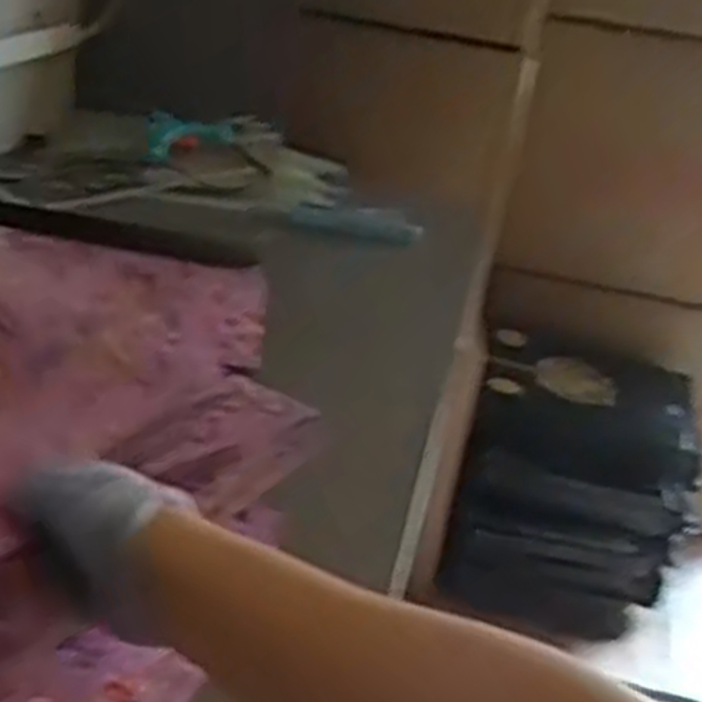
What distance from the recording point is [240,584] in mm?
445

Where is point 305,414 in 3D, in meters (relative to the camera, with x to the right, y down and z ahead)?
(-0.029, 0.040, 0.703)

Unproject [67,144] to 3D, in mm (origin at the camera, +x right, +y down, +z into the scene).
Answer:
(-360, -263, 1411)

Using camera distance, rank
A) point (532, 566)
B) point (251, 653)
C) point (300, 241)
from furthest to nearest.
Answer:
point (532, 566) > point (300, 241) > point (251, 653)

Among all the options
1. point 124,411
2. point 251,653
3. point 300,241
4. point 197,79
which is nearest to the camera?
point 251,653

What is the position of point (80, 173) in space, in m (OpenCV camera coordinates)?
(-0.344, -0.226, 1.417)

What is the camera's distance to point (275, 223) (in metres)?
1.266

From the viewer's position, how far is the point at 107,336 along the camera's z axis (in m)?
0.607

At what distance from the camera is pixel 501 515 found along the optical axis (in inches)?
69.36

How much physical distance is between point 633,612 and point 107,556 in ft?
5.026

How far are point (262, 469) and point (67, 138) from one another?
2.902 ft

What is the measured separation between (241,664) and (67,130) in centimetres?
109.2

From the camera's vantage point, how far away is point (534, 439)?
5.590ft

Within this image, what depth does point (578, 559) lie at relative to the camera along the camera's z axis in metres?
1.798

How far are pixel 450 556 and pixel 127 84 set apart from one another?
0.882 m

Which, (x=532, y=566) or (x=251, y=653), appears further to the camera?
(x=532, y=566)

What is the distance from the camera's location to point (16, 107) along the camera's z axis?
4.454ft

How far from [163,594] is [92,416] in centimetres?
14.6

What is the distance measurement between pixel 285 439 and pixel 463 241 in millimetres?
975

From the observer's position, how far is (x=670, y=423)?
1.730 m

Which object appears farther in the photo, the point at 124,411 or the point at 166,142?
the point at 166,142

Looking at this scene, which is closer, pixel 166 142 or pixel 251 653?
pixel 251 653

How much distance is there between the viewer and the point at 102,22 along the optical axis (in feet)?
4.879
